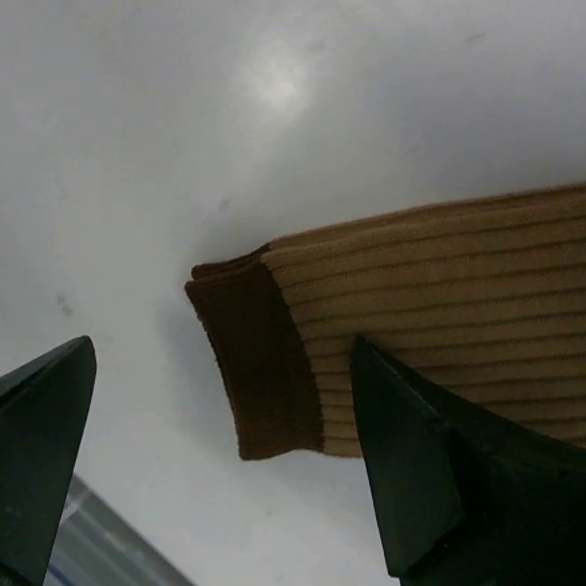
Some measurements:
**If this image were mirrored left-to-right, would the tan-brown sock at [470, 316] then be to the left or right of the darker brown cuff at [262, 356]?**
Left

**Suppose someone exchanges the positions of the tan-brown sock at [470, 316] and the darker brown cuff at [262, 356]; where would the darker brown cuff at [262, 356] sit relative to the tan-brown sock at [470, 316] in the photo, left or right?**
Right

